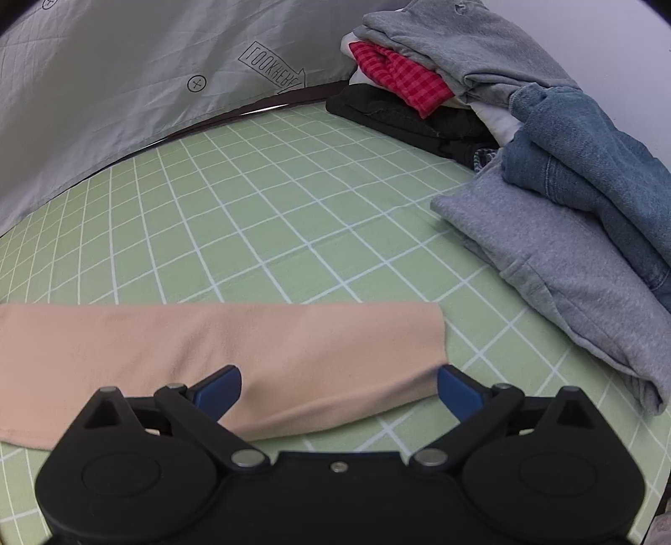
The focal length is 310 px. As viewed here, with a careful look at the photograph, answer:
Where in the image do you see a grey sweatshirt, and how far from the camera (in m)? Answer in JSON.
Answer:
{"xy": [558, 268], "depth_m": 0.181}

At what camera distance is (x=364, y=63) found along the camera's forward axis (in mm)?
344

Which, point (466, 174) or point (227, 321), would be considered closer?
point (227, 321)

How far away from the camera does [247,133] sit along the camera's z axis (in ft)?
1.28

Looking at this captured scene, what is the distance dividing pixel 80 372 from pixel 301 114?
18.16 inches

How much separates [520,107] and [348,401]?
9.77 inches

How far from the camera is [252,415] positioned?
148 millimetres

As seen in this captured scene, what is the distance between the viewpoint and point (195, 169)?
0.32 meters

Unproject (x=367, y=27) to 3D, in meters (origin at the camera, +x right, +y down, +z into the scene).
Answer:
(0.036, -0.389, 0.338)

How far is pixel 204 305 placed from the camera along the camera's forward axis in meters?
0.19

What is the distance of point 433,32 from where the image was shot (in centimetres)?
30.6

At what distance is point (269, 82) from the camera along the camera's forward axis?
39.7cm

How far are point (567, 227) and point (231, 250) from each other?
0.887 feet

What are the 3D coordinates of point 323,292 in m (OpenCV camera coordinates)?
(-0.013, 0.001, 0.209)

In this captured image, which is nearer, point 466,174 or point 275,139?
point 466,174

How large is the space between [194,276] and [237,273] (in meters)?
0.03

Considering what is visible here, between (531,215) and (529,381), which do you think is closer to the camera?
(529,381)

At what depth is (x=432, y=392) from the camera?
0.533ft
